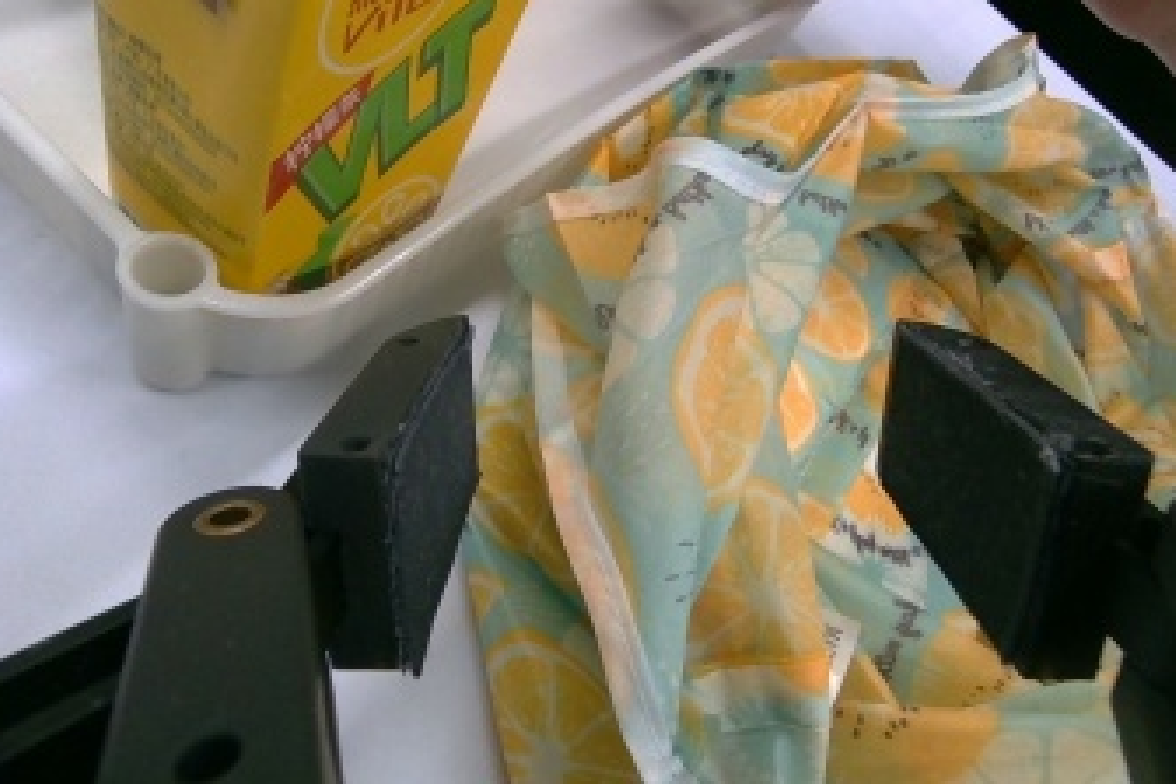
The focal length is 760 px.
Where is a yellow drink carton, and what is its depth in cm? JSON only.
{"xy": [302, 57], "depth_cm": 11.2}
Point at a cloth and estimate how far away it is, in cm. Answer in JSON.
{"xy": [733, 635], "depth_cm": 15.4}
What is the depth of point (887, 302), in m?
0.29
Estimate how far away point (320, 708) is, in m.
0.05
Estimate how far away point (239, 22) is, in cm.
10.7
